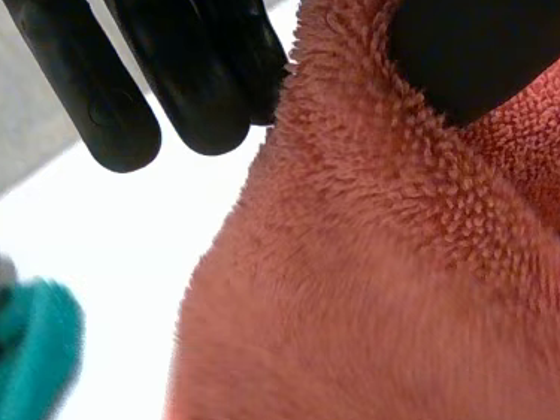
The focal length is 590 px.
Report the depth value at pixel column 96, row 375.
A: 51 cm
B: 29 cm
B
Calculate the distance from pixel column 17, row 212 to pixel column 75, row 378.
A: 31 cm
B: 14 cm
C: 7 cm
A
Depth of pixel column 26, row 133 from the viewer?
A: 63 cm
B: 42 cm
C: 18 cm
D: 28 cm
A
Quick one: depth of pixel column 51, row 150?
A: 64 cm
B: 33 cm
A
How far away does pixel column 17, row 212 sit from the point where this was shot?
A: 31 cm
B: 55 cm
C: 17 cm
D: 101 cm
B
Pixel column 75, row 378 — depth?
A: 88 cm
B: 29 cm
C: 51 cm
B
